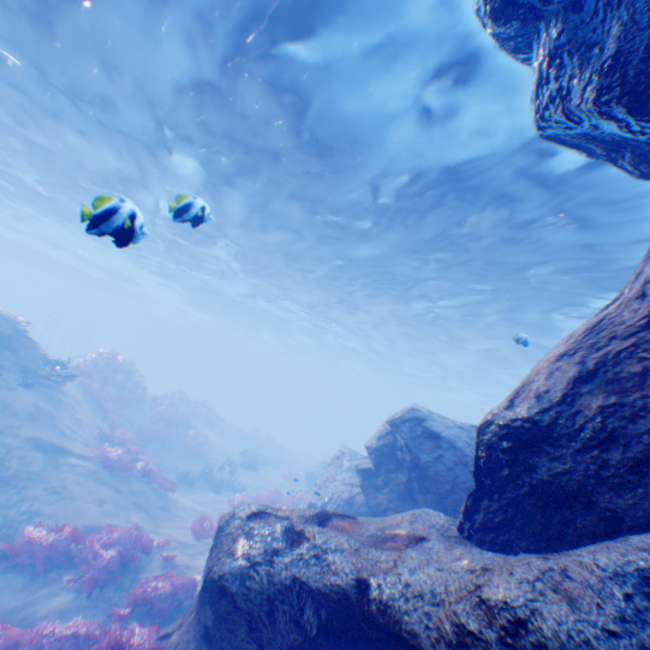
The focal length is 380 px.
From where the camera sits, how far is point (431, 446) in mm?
8727

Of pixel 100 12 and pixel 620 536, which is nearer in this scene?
pixel 620 536

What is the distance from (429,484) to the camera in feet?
28.3

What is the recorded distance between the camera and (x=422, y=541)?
4.61 m

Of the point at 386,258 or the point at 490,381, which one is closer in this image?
the point at 386,258

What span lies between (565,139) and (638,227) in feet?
33.3

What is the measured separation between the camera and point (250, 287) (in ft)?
104

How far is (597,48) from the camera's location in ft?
12.3

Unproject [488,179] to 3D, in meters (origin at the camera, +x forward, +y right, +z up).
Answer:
(12.14, 5.09, 4.58)

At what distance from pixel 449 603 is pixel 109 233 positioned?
4397 millimetres

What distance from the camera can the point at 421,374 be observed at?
47811 millimetres

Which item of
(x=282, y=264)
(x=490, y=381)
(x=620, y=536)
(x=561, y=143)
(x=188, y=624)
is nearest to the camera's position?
(x=620, y=536)

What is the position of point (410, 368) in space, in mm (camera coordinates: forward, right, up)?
(46040, 9928, -4991)

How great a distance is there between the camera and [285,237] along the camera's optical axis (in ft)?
66.7

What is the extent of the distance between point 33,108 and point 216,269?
618 inches

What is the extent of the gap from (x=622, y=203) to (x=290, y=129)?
10.3 m

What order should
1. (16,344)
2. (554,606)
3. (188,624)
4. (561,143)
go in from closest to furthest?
(554,606) → (561,143) → (188,624) → (16,344)

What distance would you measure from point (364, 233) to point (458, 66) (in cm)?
907

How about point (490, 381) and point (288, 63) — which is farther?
point (490, 381)

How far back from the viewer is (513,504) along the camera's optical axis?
4.27 metres

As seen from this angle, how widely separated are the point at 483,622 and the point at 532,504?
1.54 m

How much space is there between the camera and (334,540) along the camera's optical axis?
512cm

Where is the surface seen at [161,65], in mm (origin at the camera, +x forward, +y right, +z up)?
(11007, -4900, 7773)
